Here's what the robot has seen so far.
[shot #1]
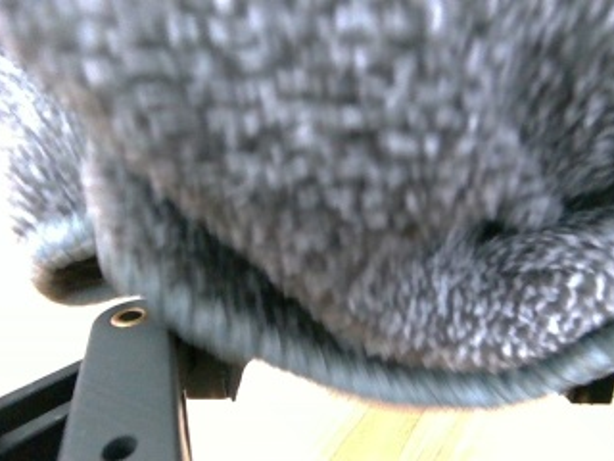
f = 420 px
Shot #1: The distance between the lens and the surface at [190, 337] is 8cm.
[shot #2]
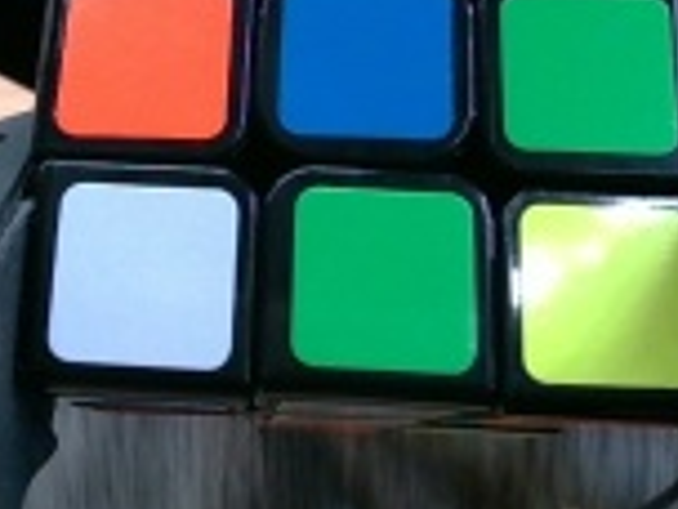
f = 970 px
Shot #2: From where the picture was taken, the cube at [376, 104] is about 9cm away.
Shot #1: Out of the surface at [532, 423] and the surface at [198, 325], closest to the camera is the surface at [198, 325].
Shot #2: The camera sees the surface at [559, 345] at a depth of 9cm.
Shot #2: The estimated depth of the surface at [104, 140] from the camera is 9cm.
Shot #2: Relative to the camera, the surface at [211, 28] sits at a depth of 9cm.
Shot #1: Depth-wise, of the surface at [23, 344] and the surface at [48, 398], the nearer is the surface at [48, 398].
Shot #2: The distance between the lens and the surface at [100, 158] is 9cm.
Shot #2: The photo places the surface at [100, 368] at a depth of 8cm.
